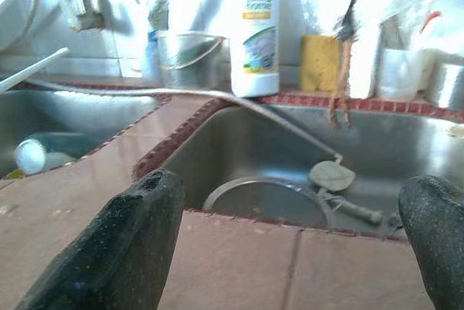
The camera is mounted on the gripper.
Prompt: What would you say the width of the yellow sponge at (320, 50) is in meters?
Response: Approx. 0.061 meters

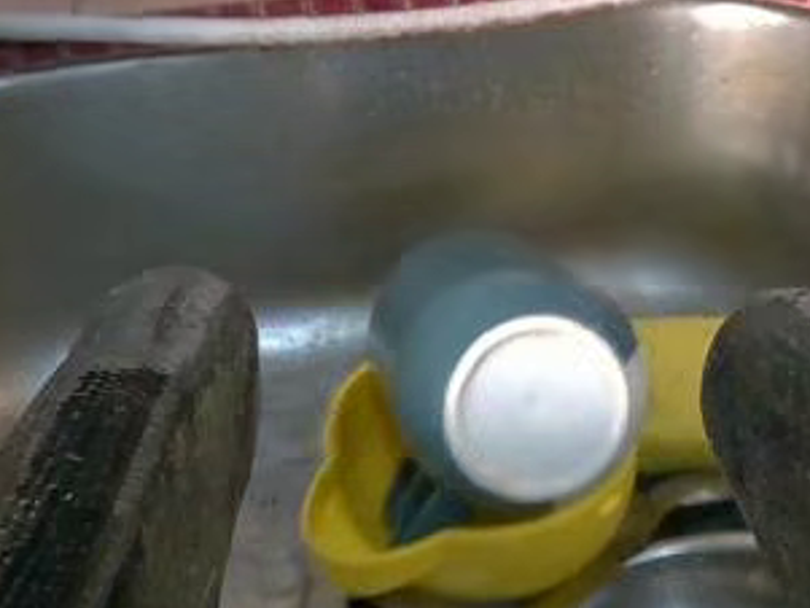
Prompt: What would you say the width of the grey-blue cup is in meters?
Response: Approx. 0.074 meters

